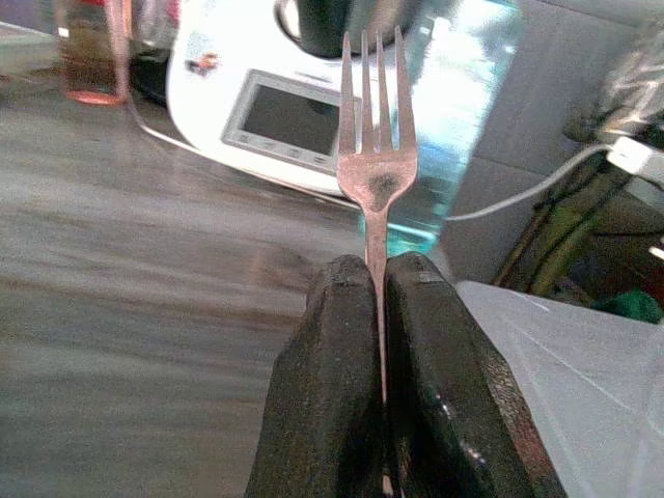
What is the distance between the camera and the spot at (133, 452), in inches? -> 6
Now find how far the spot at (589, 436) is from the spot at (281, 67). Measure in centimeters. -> 39
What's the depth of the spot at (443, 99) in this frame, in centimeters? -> 30
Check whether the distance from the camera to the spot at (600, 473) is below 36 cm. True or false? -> true
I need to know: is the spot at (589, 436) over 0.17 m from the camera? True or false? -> true
